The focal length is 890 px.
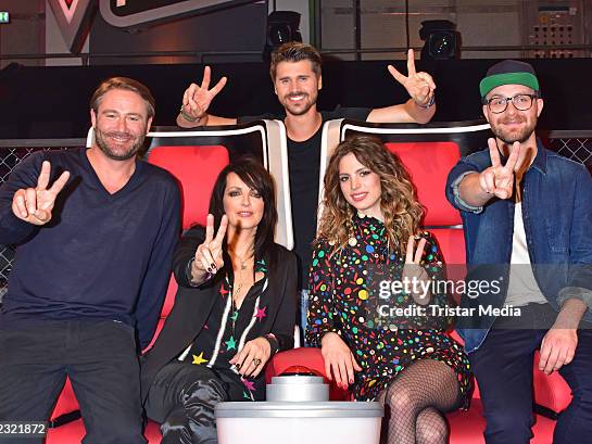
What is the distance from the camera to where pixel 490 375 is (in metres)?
2.18

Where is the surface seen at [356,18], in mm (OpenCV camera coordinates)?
(531, -1773, 7721)

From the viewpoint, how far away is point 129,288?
2.36 m

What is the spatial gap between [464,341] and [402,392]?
15.7 inches

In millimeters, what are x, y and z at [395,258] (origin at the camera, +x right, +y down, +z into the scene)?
(273, 101, 2417)

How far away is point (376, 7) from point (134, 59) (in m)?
2.46

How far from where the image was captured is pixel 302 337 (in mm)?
2654

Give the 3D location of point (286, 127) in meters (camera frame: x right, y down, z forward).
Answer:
(-0.03, -0.32, 3.04)

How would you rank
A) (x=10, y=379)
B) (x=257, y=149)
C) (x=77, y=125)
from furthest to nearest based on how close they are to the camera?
(x=77, y=125) > (x=257, y=149) > (x=10, y=379)

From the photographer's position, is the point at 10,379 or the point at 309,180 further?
the point at 309,180

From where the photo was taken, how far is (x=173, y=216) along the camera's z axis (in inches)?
97.9

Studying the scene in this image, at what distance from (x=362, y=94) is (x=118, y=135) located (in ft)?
14.0

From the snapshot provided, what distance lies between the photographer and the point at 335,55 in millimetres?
8254

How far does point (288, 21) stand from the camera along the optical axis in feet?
21.9

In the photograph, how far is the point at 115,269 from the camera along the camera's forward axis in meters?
2.34

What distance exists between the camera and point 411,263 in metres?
2.34

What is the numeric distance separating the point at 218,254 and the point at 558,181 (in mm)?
989

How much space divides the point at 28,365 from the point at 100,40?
23.9 feet

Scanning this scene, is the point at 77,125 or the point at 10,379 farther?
the point at 77,125

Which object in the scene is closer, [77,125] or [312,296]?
[312,296]

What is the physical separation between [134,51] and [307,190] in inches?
251

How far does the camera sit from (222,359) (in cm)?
233

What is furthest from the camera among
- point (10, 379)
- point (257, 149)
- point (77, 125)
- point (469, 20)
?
point (469, 20)
